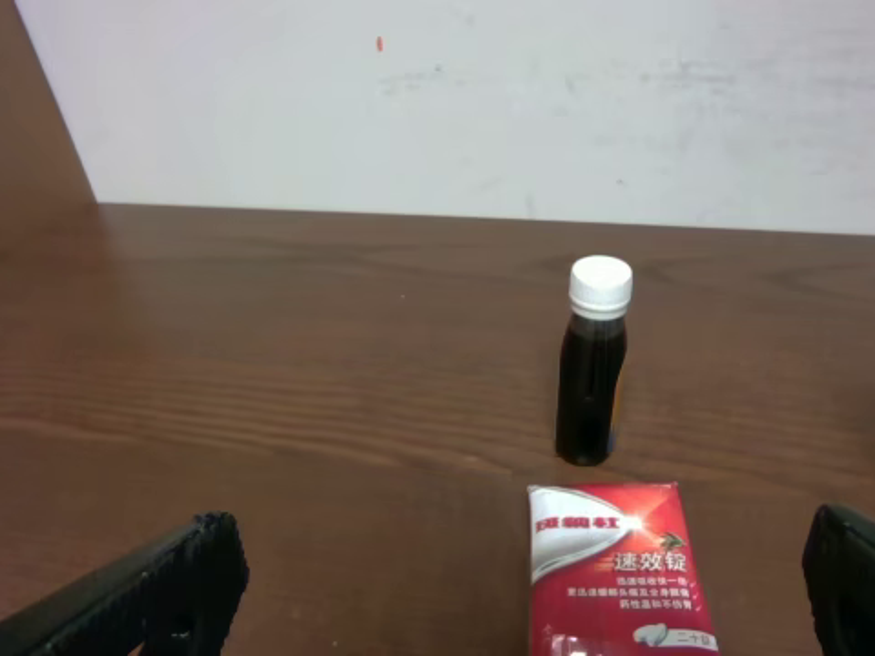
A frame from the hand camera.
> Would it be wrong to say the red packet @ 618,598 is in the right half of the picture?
no
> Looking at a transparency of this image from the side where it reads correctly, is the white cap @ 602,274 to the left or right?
right
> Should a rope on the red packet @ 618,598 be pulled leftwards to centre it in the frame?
yes
